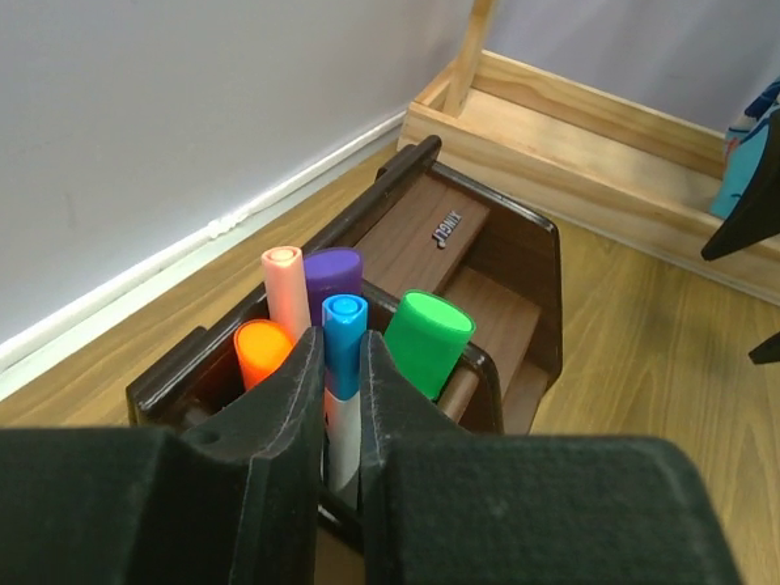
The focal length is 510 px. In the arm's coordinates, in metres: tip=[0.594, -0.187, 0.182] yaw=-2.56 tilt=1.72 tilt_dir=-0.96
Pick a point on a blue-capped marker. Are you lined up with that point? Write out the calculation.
Blue-capped marker: pixel (344, 310)
Spot straight below the gripper: (345, 341)
Gap right in the image ≈ -0.001 m
Gap up in the image ≈ -0.002 m
Image right, in the arm's axes = (cos(yaw), sin(yaw)) = (cos(-2.56), sin(-2.56)) = (-0.836, -0.549)
Image up, in the arm's axes = (-sin(yaw), cos(yaw)) = (0.549, -0.836)
Move = gap right · image right + gap up · image up = -0.001 · (-0.836, -0.549) + (-0.002) · (0.549, -0.836) = (0.000, 0.002) m
Goal = tip + move = (0.594, -0.187) + (0.000, 0.002) = (0.594, -0.185) m
Length of the move = √(0.000² + 0.002²) = 0.002 m
Lined up (within 0.02 m)? 0.002 < 0.02, so yes
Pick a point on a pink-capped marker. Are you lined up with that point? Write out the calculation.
Pink-capped marker: pixel (280, 261)
Spot straight below the gripper: (345, 341)
Gap right in the image ≈ -0.021 m
Gap up in the image ≈ 0.019 m
Image right, in the arm's axes = (cos(yaw), sin(yaw)) = (cos(-2.56), sin(-2.56)) = (-0.836, -0.549)
Image up, in the arm's axes = (-sin(yaw), cos(yaw)) = (0.549, -0.836)
Move = gap right · image right + gap up · image up = -0.021 · (-0.836, -0.549) + 0.019 · (0.549, -0.836) = (0.028, -0.004) m
Goal = tip + move = (0.594, -0.187) + (0.028, -0.004) = (0.622, -0.191) m
Length of the move = √(0.028² + (-0.004)²) = 0.028 m
Lined up (within 0.02 m)? 0.028 ≥ 0.02, so no
